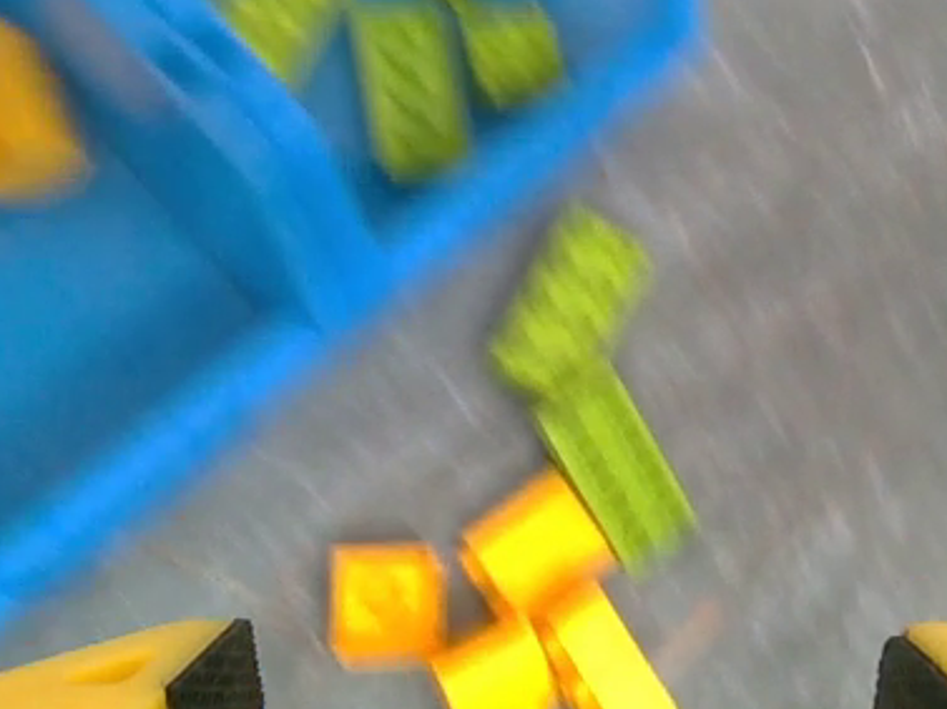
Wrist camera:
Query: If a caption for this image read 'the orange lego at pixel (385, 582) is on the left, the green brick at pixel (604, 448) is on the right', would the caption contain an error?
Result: no
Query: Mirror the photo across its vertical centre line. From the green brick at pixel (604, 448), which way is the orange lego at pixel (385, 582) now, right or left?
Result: right
